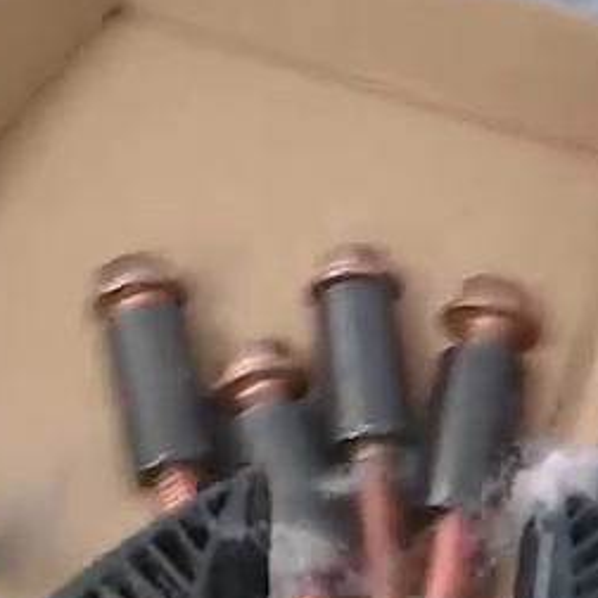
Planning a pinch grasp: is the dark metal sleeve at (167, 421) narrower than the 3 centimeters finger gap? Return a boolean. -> True
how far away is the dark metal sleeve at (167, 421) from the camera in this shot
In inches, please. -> Somewhere near 7.8 inches.
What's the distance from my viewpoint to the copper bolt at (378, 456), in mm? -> About 198 millimeters.
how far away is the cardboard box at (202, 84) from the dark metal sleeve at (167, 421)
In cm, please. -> Roughly 9.7 centimeters.
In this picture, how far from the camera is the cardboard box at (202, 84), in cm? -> Roughly 26.0 centimeters.
